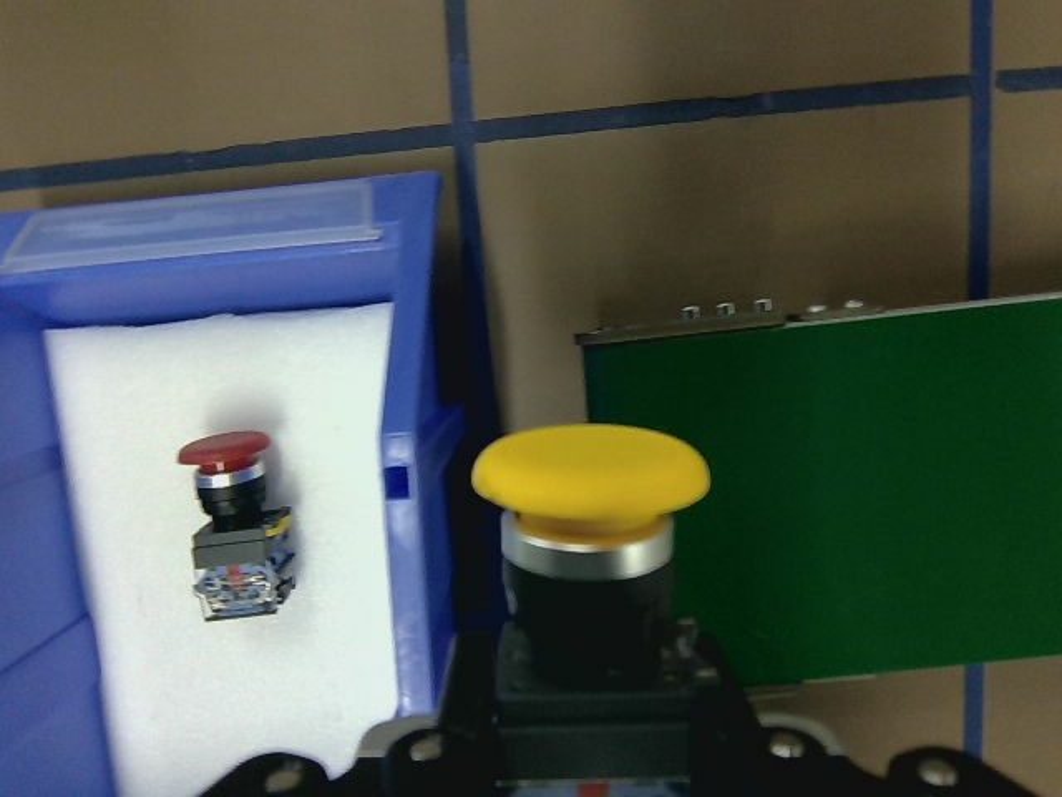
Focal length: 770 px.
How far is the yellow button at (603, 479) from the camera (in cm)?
13.7
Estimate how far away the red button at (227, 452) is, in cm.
30.8
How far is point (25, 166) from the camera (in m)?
0.368
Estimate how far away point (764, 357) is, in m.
0.305
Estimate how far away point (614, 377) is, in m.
0.307
